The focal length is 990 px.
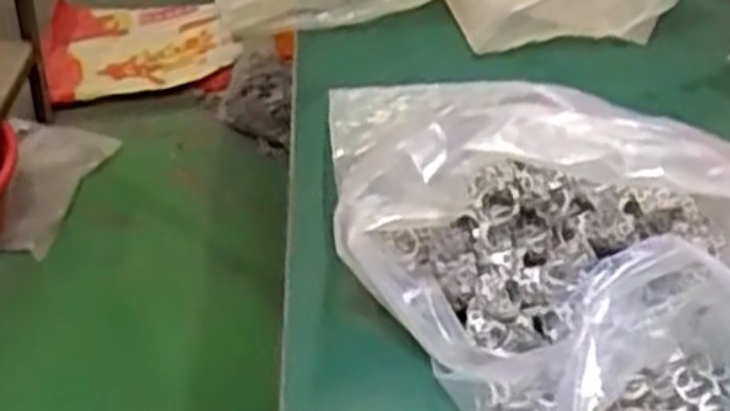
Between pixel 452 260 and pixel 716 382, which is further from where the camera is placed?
pixel 452 260

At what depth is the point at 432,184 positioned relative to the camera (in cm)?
53.3

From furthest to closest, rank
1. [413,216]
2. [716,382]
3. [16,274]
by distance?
[16,274], [413,216], [716,382]

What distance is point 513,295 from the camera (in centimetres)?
56.5

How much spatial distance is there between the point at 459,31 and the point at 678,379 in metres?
0.418

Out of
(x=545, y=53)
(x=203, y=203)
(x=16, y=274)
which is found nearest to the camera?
(x=545, y=53)

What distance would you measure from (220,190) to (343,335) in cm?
118.6

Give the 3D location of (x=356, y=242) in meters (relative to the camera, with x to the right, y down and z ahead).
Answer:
(-0.006, 0.020, 0.556)

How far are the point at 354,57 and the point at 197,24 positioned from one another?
110.0 cm

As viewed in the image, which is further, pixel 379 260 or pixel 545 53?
pixel 545 53

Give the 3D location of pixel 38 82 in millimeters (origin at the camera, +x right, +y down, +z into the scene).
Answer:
(-592, -222, 1732)

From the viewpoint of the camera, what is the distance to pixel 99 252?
5.331 ft

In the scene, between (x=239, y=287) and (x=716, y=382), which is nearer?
(x=716, y=382)

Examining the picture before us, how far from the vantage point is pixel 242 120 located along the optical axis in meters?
1.810

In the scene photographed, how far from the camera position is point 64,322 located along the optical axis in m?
1.510

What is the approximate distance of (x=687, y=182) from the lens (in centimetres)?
50.8

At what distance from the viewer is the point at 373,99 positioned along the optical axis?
2.353 ft

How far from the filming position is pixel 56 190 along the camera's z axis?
175.8cm

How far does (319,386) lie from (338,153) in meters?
0.171

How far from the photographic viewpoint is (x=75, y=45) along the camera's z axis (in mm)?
1940

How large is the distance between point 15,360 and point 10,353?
2.0cm

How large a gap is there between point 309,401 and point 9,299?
1.108 meters

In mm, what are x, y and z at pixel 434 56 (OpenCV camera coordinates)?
(57, -124, 831)
